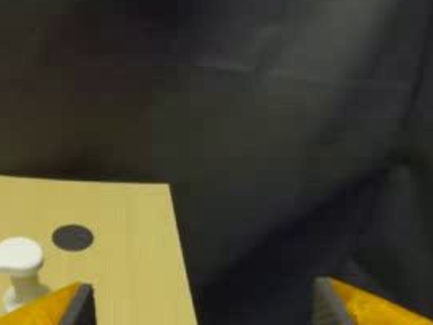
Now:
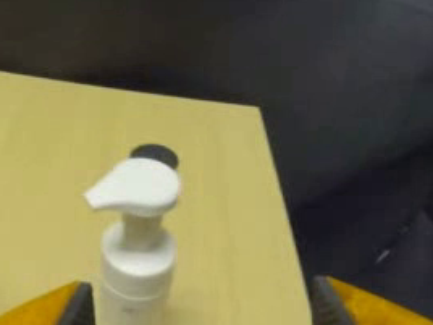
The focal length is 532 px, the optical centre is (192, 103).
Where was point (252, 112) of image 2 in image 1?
[162, 189]
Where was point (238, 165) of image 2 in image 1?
[146, 237]
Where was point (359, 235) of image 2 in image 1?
[296, 286]
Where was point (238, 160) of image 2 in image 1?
[147, 233]
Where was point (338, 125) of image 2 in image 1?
[251, 192]
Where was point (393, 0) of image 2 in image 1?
[279, 75]
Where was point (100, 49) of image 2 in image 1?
[26, 145]
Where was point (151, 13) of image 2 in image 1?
[64, 111]
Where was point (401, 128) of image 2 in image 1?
[312, 188]
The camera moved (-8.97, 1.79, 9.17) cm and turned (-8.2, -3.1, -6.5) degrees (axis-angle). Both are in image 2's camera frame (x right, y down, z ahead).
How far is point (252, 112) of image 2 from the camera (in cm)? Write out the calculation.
Match in image 1: (162, 189)
Lens distortion: too large to triangulate
Depth ≈ 73.8 cm
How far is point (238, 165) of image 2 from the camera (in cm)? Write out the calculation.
Match in image 1: (146, 237)
Lens distortion: too large to triangulate
Depth ≈ 62.0 cm
